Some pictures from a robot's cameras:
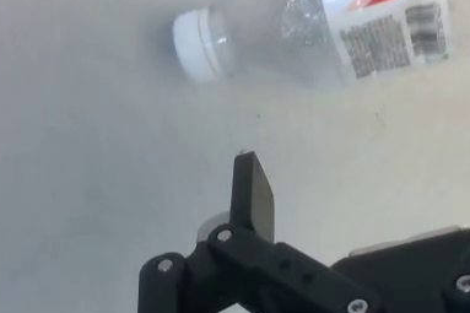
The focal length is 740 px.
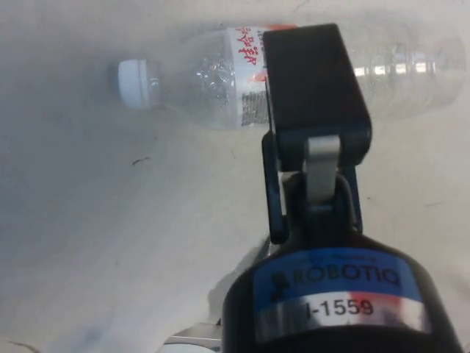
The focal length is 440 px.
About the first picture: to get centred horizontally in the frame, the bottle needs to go left.
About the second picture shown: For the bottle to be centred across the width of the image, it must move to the left.
